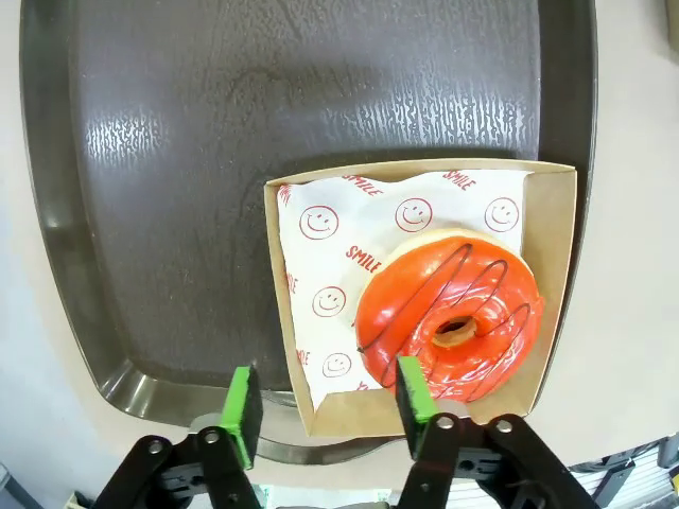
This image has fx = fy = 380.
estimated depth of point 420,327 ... 16.5 cm
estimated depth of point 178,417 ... 22.8 cm
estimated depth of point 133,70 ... 16.1 cm
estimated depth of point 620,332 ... 21.3 cm
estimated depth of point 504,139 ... 16.8 cm
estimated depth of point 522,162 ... 15.2 cm
